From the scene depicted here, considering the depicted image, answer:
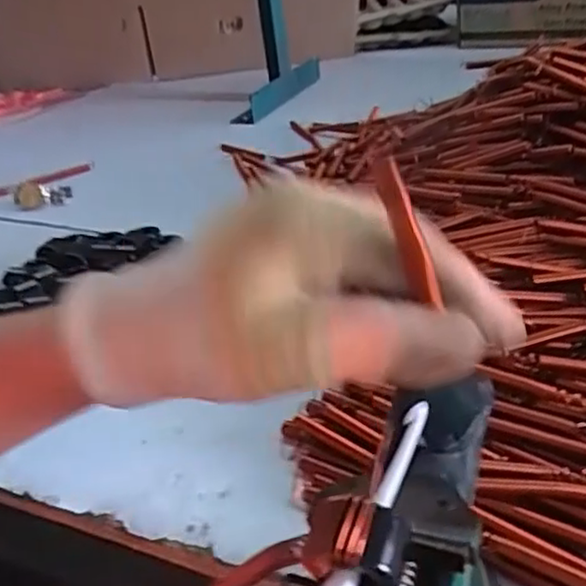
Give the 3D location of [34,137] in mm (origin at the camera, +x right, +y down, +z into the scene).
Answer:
(-394, -238, 1057)

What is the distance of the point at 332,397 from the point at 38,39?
1.034 metres

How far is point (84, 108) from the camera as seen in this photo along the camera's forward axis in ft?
3.476

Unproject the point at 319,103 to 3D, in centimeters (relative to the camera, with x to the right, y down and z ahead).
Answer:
(4.2, -30.5, 108.8)

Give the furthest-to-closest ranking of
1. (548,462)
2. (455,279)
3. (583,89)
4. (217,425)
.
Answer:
1. (583,89)
2. (217,425)
3. (548,462)
4. (455,279)

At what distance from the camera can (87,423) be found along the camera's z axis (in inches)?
15.17

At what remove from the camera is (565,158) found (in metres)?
0.476

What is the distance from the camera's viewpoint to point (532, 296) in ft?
1.278

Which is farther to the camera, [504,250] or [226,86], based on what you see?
[226,86]

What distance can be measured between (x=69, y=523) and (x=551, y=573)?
0.748ft

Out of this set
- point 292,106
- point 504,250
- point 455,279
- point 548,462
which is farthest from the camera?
point 292,106

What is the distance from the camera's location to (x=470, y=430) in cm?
24.5

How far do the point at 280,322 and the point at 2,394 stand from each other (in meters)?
0.109

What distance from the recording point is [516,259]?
42.3cm

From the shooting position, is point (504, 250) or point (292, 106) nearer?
point (504, 250)

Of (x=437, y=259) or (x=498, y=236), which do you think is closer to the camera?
(x=437, y=259)

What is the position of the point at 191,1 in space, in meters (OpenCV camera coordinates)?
(-0.165, -0.475, 1.113)

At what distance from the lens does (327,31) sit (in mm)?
1119

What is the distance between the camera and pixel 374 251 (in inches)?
8.51

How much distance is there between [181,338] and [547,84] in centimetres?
40.6

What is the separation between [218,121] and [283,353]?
0.871 metres

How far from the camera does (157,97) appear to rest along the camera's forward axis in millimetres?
1080

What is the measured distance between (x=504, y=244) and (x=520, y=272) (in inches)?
1.22
